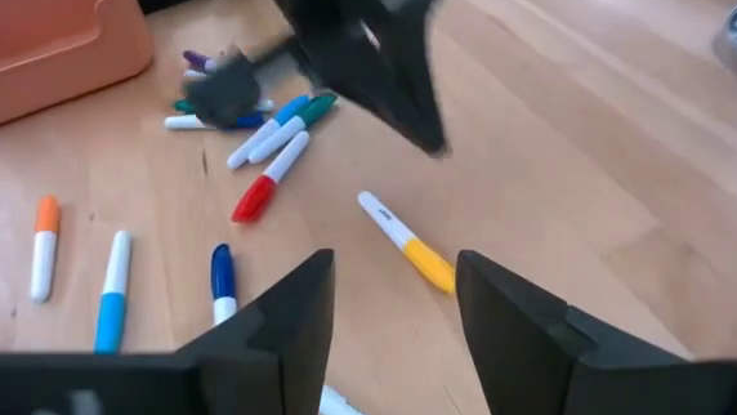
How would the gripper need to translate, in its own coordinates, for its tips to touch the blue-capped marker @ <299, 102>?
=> The fingertips need to go 5.9 cm to the left, 1.5 cm up and 25.1 cm forward.
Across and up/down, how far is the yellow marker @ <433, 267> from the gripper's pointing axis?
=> Aligning the claw with the yellow marker @ <433, 267> in the gripper's frame takes 3.1 cm to the right and 5.8 cm down.
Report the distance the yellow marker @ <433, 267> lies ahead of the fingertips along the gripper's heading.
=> Something like 11.1 cm.
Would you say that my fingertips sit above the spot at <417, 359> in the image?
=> Yes.
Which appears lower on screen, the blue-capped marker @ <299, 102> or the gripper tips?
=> In the image, the gripper tips appear lower than the blue-capped marker @ <299, 102>.
